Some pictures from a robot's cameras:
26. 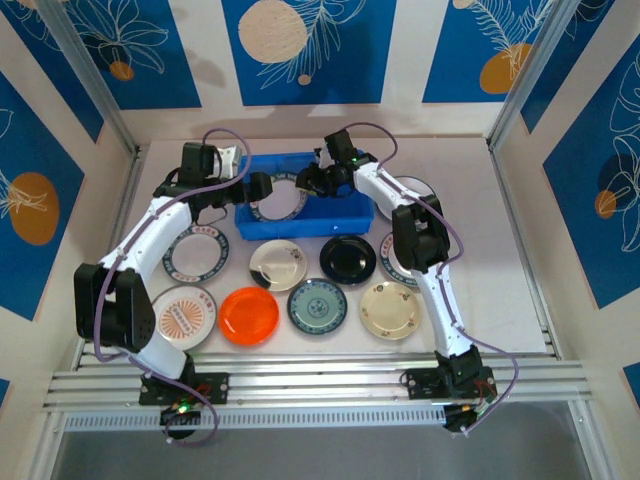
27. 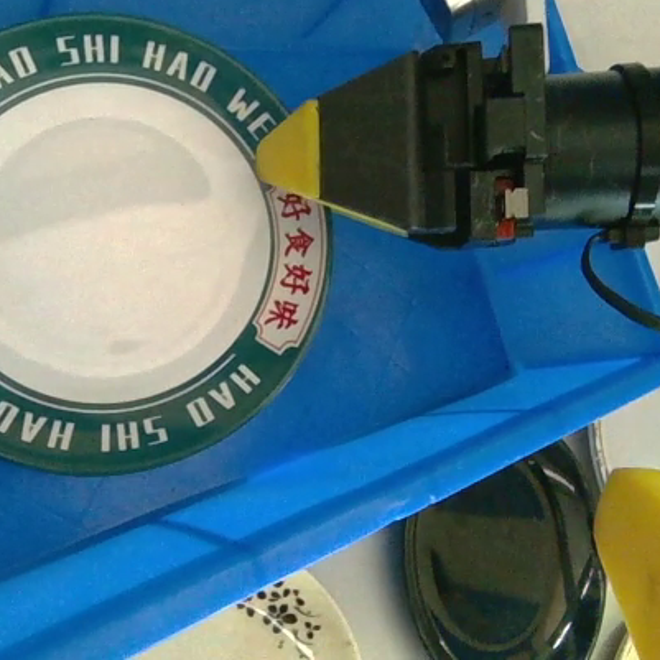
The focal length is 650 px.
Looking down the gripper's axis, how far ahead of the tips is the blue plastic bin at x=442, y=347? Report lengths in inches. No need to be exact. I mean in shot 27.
9
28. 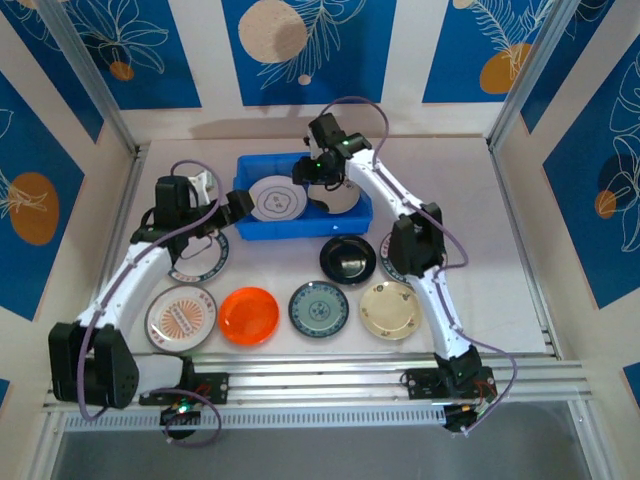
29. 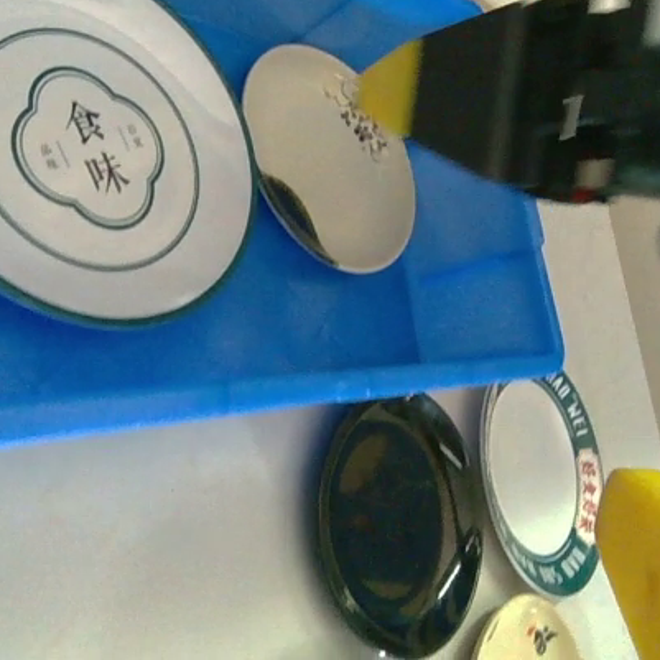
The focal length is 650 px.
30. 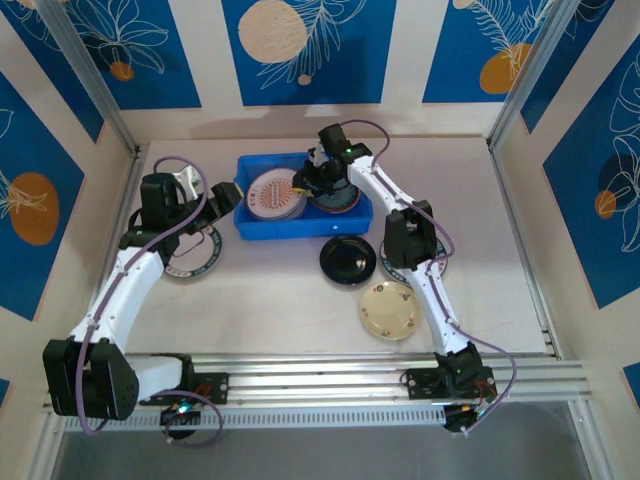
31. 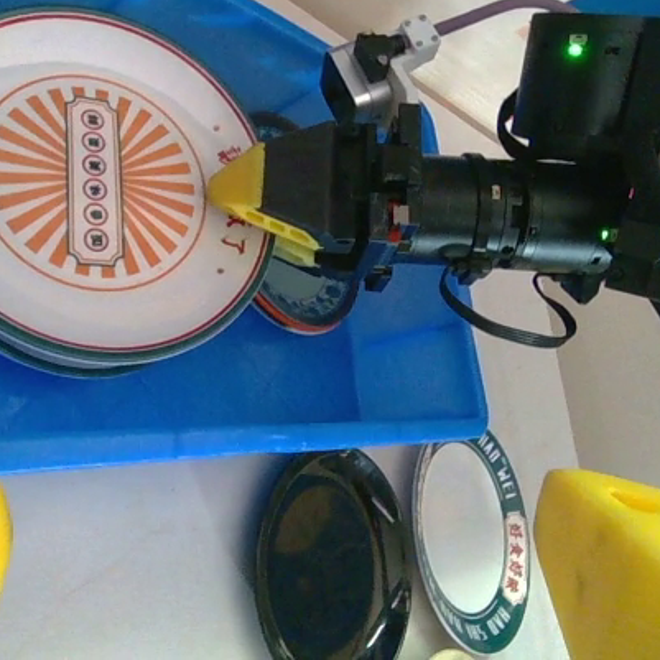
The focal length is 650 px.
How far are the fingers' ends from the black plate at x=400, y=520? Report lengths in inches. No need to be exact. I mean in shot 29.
13
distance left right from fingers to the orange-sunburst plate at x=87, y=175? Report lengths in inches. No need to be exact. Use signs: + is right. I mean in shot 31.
-3
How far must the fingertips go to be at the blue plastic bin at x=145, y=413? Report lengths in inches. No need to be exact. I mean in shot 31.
10
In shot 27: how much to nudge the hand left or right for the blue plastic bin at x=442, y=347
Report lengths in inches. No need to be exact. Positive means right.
+4
